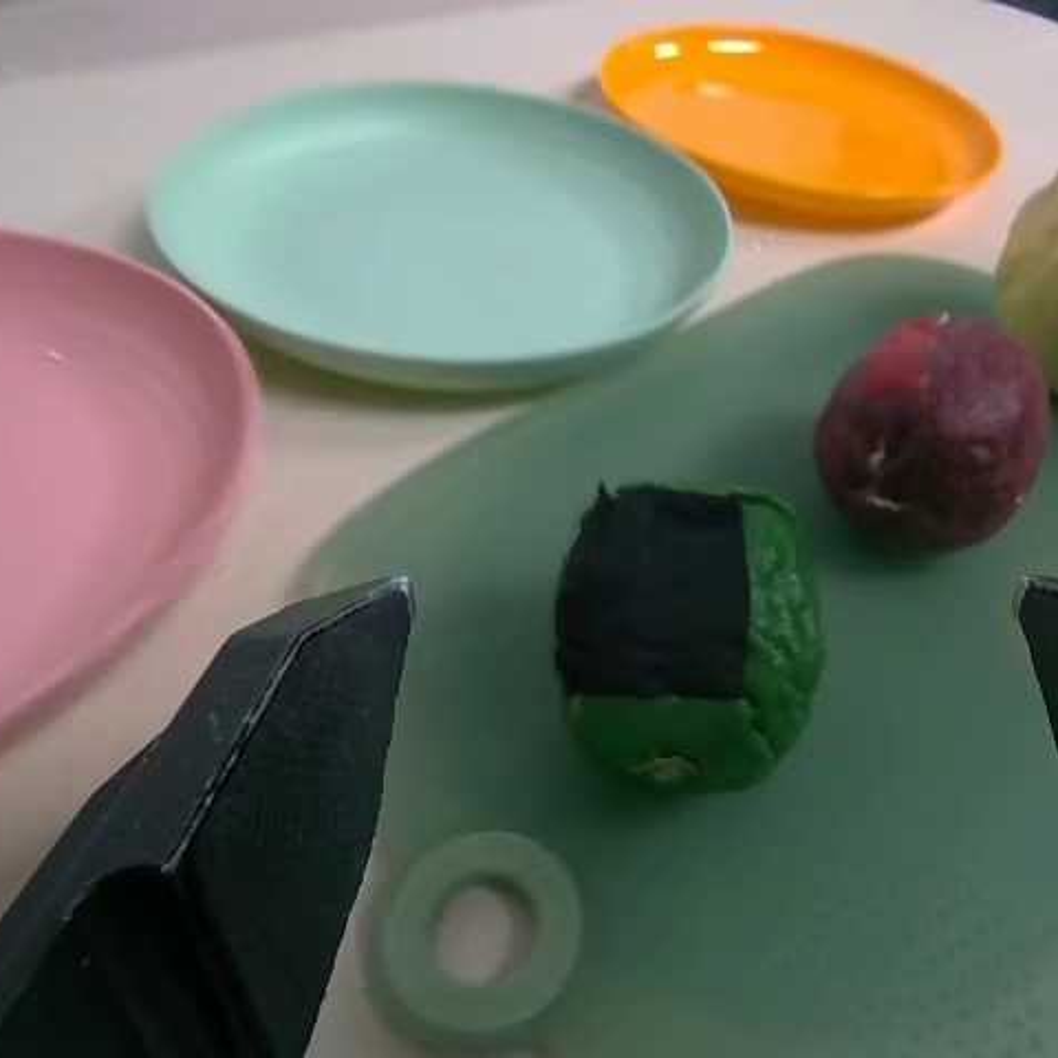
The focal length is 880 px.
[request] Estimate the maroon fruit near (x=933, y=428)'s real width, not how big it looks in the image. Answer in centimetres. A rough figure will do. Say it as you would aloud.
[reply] five centimetres
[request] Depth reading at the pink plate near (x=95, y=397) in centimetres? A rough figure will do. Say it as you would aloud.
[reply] twenty-three centimetres
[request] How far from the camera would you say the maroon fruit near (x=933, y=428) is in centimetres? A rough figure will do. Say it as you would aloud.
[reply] nineteen centimetres
